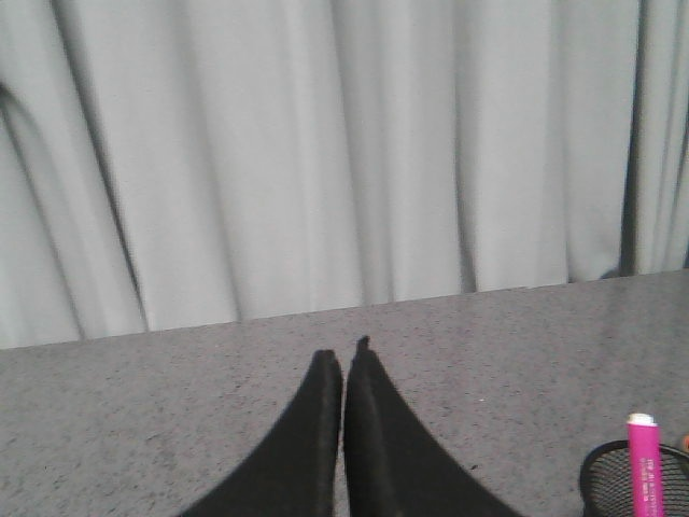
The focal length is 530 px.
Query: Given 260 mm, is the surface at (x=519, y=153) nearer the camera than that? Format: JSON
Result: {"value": false}
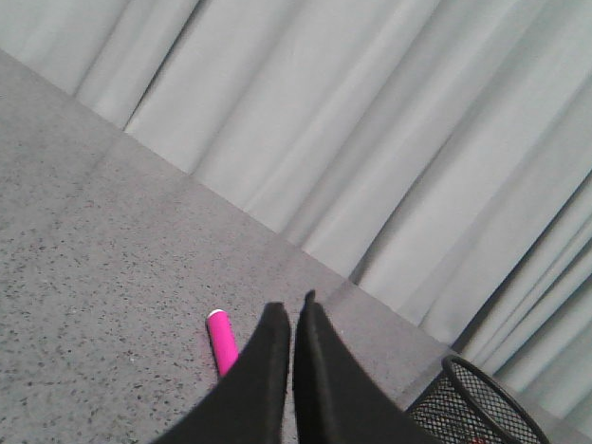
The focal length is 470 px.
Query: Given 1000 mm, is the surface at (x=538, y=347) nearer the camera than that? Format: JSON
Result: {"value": true}
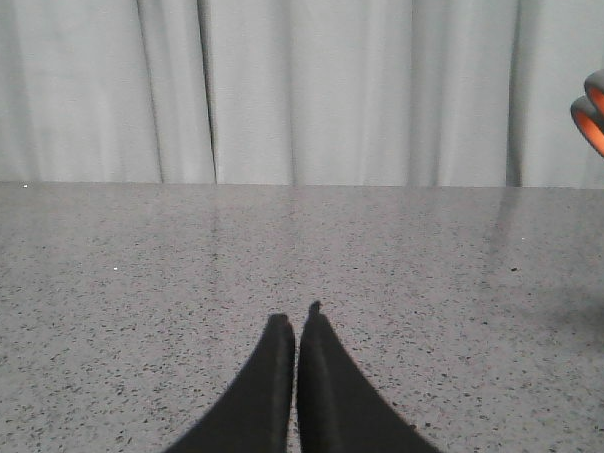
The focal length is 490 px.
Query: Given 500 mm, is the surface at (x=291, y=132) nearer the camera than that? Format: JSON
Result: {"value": false}
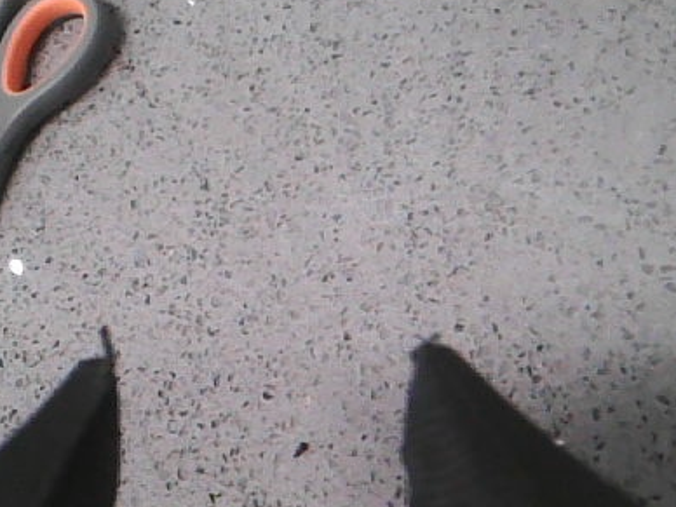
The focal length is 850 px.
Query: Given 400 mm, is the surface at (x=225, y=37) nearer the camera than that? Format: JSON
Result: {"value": true}
